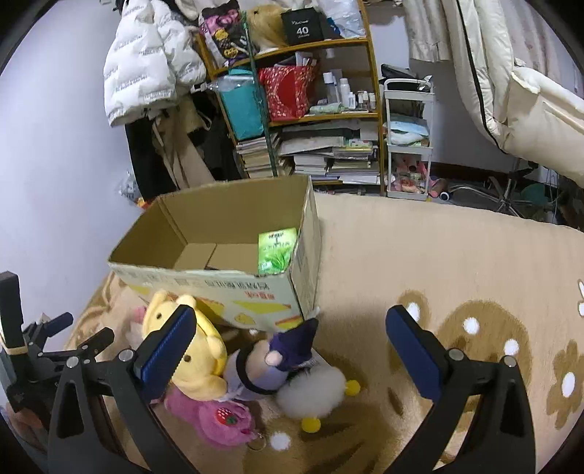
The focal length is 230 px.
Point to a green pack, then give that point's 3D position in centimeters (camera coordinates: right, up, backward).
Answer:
(277,251), at (-1.7, -1.2, -27.7)

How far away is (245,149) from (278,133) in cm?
17.2

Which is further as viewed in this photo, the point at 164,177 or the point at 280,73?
the point at 164,177

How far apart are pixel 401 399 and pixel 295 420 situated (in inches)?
4.13

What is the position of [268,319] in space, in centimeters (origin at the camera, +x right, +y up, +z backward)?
(-2.2, -7.7, -21.3)

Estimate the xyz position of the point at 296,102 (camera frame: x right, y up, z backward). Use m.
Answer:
(0.024, 0.577, -0.804)

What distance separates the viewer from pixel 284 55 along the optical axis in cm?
68.4

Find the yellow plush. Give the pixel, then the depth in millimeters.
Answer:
[197, 350], 161 millimeters

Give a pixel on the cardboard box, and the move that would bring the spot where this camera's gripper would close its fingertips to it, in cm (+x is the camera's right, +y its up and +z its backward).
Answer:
[203,288], offset (-7.9, -0.5, -5.9)

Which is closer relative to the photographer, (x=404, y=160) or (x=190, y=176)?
(x=404, y=160)

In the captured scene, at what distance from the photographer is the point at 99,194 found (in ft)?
2.794

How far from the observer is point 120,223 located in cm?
100.6

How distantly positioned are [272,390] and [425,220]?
32.3 centimetres

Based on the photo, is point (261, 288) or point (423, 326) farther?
point (423, 326)

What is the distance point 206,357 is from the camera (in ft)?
0.533

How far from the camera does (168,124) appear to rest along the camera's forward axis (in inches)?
32.74

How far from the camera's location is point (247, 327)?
9.55 inches

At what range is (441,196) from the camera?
926mm

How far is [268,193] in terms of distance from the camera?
10.90 inches

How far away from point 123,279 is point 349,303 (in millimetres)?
286
